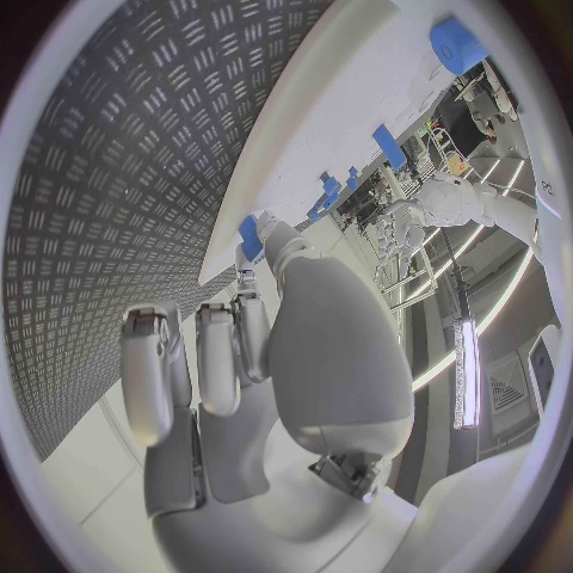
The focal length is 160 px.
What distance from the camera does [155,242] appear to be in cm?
7.2

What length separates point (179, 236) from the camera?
3.40 inches

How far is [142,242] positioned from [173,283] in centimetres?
6.6

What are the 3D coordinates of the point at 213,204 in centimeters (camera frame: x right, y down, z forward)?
(-4.1, -4.0, 8.9)

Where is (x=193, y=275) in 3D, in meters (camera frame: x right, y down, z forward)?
(-0.086, -0.009, 0.146)

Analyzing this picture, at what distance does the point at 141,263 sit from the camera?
2.85 inches

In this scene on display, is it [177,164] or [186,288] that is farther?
[186,288]

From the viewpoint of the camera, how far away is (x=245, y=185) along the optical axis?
8.5cm

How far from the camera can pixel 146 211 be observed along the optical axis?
0.053 m

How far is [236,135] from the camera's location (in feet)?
0.199

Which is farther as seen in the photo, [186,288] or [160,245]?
[186,288]

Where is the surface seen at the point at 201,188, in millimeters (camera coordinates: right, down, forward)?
(-41, -40, 71)

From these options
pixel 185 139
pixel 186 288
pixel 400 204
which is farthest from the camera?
pixel 400 204

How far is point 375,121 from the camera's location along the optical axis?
0.094m

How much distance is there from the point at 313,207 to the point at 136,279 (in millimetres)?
277

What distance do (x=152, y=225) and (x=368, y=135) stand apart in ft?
0.590

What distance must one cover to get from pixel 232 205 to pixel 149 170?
57 millimetres

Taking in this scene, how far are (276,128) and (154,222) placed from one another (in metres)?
0.067

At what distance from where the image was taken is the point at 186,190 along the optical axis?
0.212ft

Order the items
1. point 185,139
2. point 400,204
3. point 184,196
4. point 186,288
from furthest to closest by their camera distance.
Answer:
point 400,204, point 186,288, point 184,196, point 185,139

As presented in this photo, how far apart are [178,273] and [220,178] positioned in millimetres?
78

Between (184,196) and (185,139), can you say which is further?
(184,196)

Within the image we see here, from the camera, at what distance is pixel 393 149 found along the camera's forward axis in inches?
4.30
